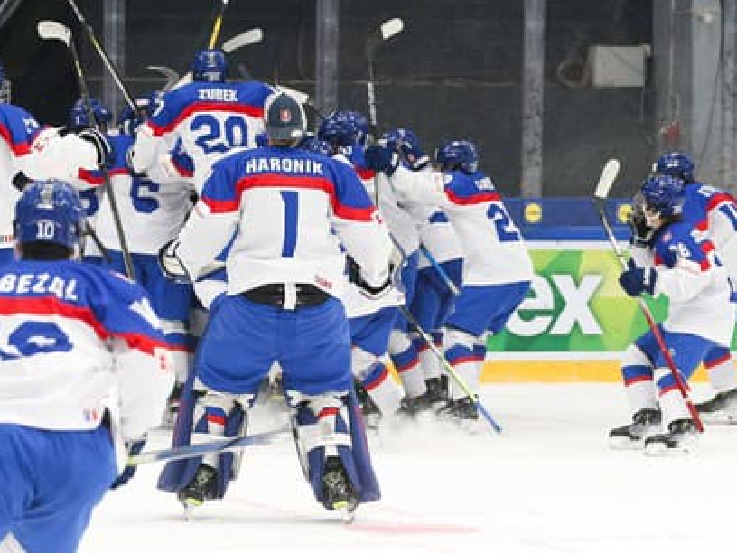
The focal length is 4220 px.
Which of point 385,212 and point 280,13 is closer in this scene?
point 385,212

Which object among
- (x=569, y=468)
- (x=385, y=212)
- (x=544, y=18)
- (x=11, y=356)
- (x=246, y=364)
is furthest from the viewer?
(x=544, y=18)

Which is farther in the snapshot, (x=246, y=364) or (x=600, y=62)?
(x=600, y=62)

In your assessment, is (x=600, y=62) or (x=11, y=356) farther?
(x=600, y=62)

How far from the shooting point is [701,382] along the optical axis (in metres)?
22.8

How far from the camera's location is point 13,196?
15552 mm

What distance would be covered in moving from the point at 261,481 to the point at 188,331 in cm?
364

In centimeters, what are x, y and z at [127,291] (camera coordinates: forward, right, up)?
(820, -47, -3)

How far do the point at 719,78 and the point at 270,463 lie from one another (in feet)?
31.9

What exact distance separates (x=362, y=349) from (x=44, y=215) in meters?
9.76

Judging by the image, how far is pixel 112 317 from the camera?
811cm

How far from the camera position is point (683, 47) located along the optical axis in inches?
1038

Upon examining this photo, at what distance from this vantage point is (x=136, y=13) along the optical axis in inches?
1004

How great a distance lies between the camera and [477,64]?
26601 millimetres

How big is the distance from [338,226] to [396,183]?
17.9 feet

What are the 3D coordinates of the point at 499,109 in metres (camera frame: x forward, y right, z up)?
(26.38, 0.82, 1.04)

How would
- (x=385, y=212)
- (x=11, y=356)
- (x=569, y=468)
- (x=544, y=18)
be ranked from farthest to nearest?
1. (x=544, y=18)
2. (x=385, y=212)
3. (x=569, y=468)
4. (x=11, y=356)

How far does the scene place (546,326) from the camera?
2231cm

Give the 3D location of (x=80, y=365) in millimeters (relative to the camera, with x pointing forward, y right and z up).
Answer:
(8066, -551, -171)

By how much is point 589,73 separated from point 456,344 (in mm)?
7897

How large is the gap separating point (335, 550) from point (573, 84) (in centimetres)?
1509

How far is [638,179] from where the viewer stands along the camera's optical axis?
2619cm

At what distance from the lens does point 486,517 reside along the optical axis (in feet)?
43.7
